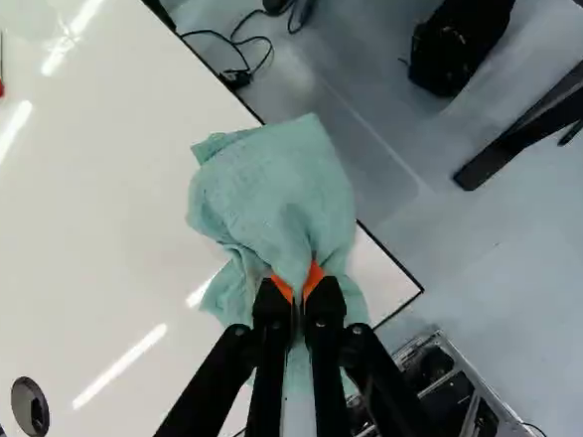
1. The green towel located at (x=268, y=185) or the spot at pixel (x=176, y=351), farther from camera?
The spot at pixel (x=176, y=351).
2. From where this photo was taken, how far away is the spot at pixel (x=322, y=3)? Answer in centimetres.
Its depth is about 104.5 centimetres.
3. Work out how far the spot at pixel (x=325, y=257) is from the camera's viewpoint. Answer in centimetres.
Roughly 16.6 centimetres.
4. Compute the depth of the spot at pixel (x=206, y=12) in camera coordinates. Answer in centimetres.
Approximately 119.5 centimetres.
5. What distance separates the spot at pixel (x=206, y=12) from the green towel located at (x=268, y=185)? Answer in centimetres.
The distance is about 148.0 centimetres.
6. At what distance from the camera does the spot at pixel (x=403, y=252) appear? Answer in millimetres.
It's about 893 millimetres away.
